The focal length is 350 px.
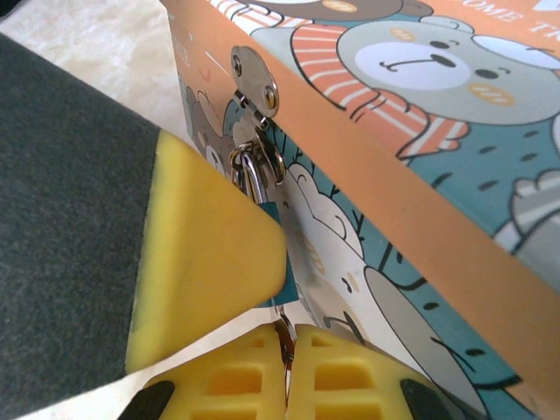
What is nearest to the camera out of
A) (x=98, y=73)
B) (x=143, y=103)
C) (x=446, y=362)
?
(x=446, y=362)

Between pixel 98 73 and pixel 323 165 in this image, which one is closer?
pixel 323 165

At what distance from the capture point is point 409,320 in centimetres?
6.5

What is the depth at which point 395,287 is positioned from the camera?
0.07m

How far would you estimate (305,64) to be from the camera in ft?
0.21

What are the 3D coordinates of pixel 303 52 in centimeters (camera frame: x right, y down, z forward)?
(0.5, -3.2, 6.8)

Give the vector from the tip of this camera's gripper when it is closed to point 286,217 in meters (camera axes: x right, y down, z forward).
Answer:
(0.001, -0.034, 0.010)

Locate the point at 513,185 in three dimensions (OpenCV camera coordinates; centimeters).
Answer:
(2.9, -0.4, 4.2)

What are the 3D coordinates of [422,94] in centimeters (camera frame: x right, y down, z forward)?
(2.3, -2.0, 5.6)

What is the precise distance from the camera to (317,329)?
8.7cm

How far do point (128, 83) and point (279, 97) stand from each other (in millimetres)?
258

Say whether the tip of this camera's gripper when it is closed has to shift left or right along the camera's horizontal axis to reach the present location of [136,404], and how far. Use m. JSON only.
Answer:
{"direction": "left", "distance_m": 0.024}

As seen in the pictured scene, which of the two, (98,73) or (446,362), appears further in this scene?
(98,73)

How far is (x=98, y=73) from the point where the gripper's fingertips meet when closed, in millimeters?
310

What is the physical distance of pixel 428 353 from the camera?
0.06 metres

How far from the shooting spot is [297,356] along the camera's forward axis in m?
0.07

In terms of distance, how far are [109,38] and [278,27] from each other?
0.34m

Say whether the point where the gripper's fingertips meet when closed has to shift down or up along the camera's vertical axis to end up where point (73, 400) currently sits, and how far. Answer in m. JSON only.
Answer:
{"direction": "down", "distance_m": 0.050}

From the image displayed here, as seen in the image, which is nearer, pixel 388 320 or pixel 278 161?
pixel 388 320

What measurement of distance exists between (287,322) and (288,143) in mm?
46

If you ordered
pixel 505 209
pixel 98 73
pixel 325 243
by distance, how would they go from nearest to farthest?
pixel 505 209, pixel 325 243, pixel 98 73

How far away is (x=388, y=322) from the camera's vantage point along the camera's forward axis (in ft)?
0.24

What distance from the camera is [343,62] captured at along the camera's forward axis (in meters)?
0.06

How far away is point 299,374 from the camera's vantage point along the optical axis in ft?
0.21

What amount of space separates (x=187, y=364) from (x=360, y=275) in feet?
0.13

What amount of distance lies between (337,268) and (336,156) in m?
0.03

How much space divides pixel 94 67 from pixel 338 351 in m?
0.34
